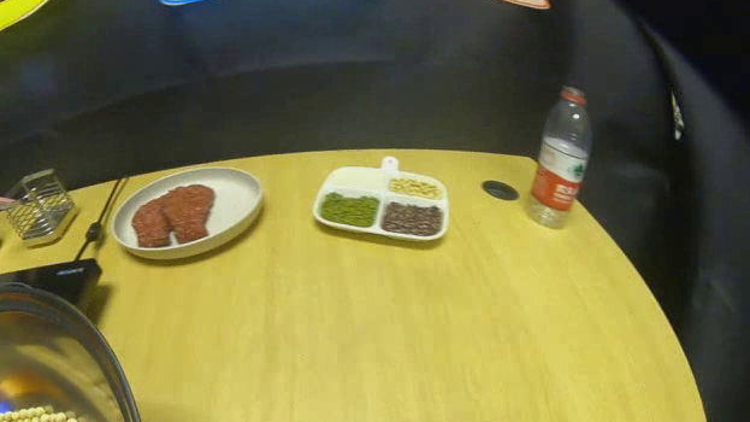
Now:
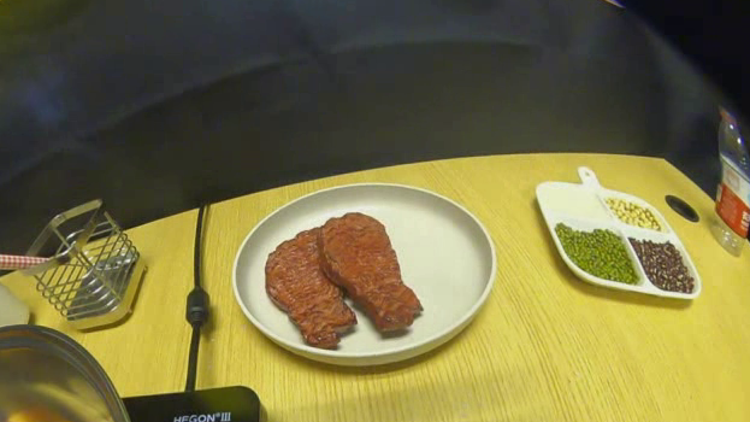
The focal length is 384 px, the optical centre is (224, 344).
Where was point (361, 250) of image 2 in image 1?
[189, 204]
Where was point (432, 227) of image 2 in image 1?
[239, 192]
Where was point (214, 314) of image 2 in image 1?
[106, 236]
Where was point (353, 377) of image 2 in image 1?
[158, 267]
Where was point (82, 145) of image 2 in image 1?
[50, 130]
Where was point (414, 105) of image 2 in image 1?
[272, 113]
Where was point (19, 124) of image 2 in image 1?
[11, 112]
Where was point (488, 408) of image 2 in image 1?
[221, 283]
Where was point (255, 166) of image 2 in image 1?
[159, 152]
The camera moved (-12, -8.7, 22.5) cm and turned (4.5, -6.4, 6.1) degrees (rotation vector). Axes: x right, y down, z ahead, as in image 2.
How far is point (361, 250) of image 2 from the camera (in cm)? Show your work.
Match in image 1: (189, 204)
Lens distortion: too large to triangulate
Estimated depth ≈ 27.3 cm
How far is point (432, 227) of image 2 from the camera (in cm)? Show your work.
Match in image 1: (239, 192)
Lens distortion: too large to triangulate
Estimated depth ≈ 28.2 cm
